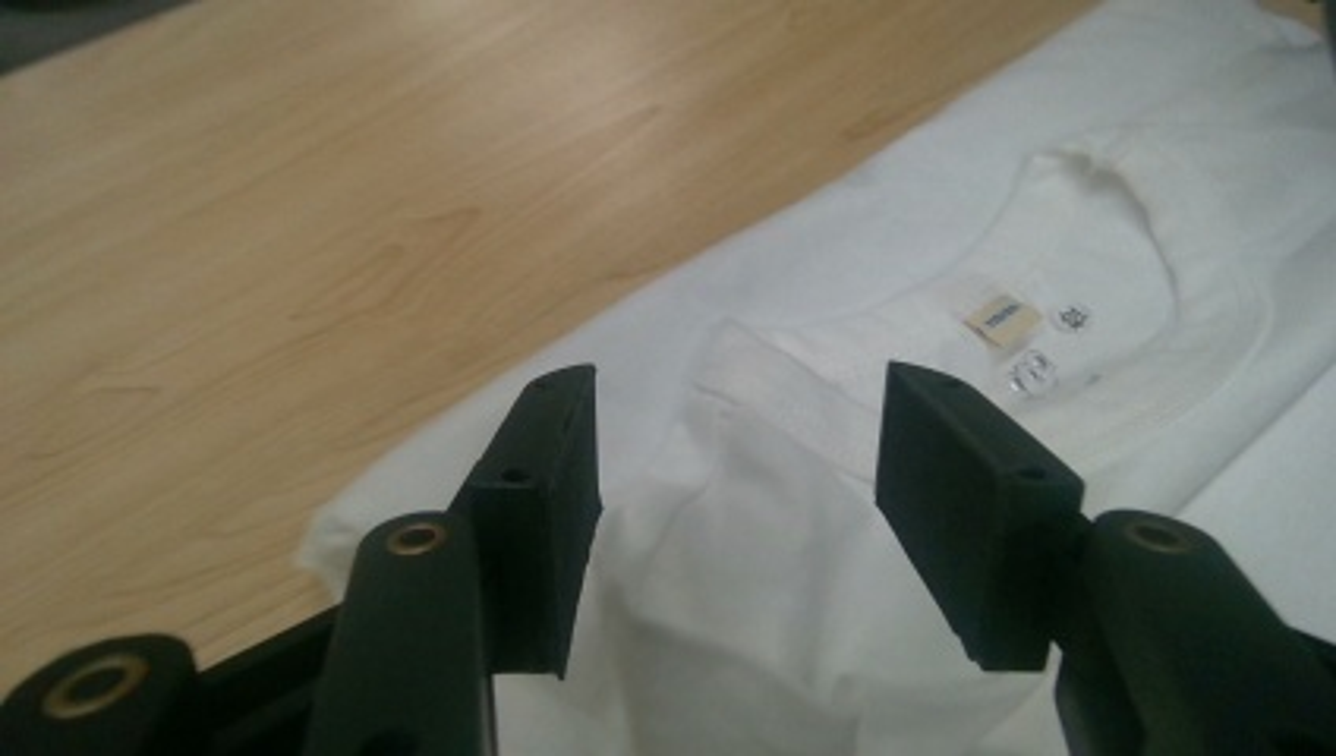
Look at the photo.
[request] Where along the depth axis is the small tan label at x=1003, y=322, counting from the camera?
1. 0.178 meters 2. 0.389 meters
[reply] 1
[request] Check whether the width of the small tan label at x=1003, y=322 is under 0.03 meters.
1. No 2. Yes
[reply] 2
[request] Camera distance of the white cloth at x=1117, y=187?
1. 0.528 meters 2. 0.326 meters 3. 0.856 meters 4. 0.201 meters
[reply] 4
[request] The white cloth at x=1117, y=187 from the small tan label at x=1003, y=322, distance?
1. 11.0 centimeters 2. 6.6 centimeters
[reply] 2
